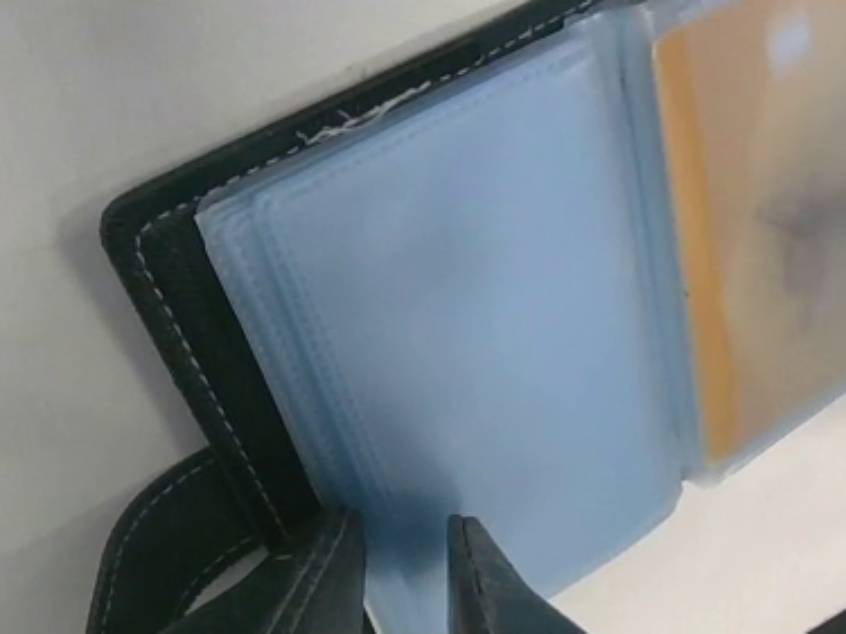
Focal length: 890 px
Tell me if the gold credit card is on the right or left side of the gripper as shown in the photo. -> right
Answer up or down. In the frame, which way is the card holder at 380,362 from the gold credit card? -> down
Does the gold credit card appear to the left or to the right of the card holder at 380,362 in the frame? -> right
